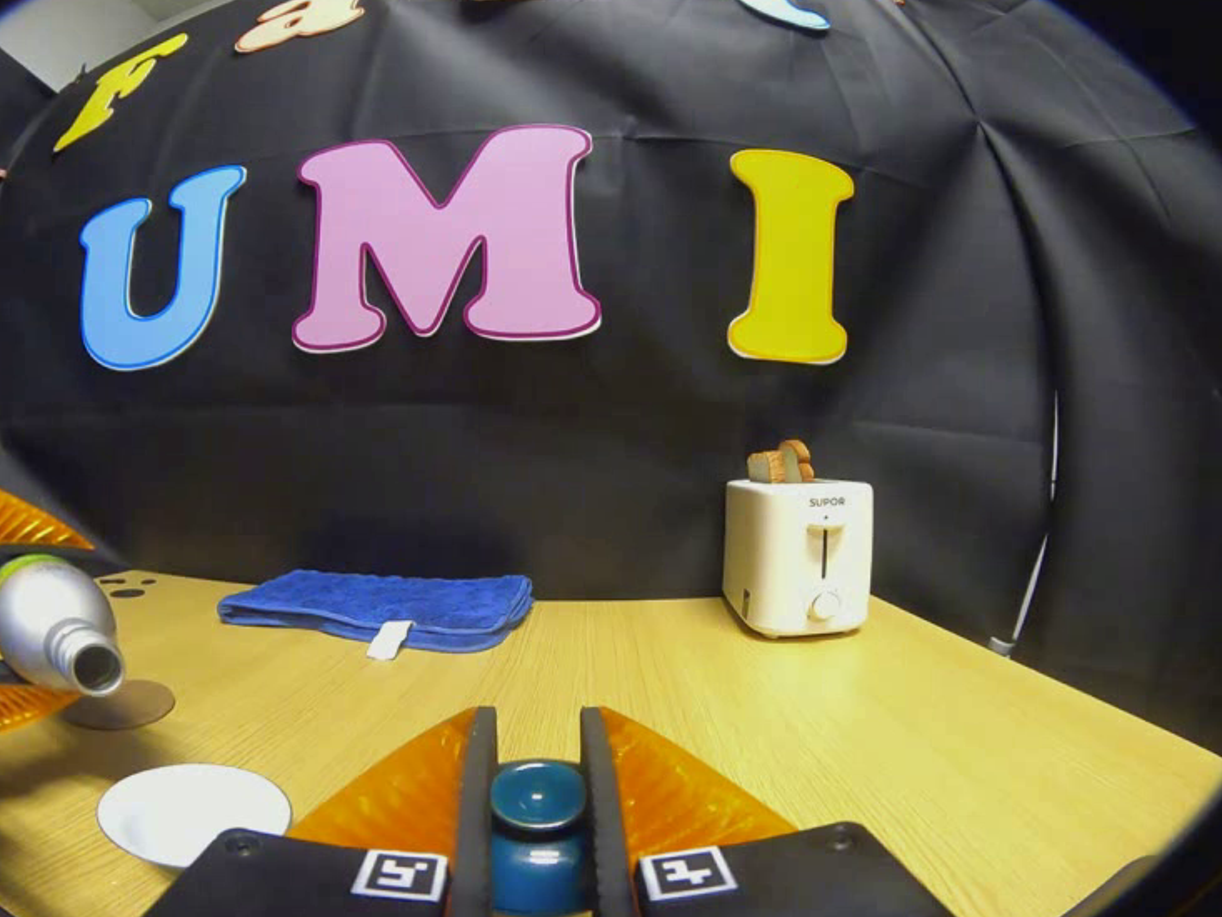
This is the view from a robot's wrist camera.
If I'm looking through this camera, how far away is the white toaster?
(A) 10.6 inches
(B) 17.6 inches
B
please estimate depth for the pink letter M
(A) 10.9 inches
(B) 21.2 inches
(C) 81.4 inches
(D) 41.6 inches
B
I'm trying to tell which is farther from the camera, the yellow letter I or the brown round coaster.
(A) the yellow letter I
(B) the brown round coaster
A
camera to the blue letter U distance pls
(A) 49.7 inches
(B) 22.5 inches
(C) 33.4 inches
B
